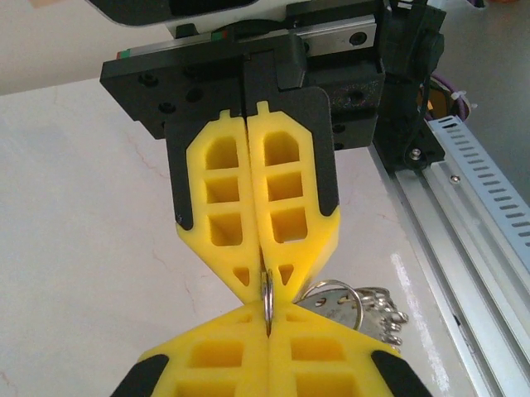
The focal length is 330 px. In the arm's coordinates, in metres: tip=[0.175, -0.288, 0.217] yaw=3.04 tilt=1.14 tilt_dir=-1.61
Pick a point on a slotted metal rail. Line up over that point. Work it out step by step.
Slotted metal rail: at (472, 224)
Spot straight below the gripper: below the image
Offset right in the image ≈ 0.175 m
Offset up in the image ≈ 0.151 m
Image right, in the arm's axes = (cos(yaw), sin(yaw)) = (cos(3.04), sin(3.04)) = (-0.995, 0.101)
Image up, in the arm's axes = (-sin(yaw), cos(yaw)) = (-0.101, -0.995)
Move = offset right * image right + offset up * image up = 0.175 * (-0.995, 0.101) + 0.151 * (-0.101, -0.995) = (-0.189, -0.133) m
Target = tip + move = (0.175, -0.288) + (-0.189, -0.133) = (-0.014, -0.421) m
Length of the move = sqrt((-0.189)^2 + (-0.133)^2) = 0.231 m
Lined up to begin with (within 0.02 m)? 0.231 >= 0.02, so no
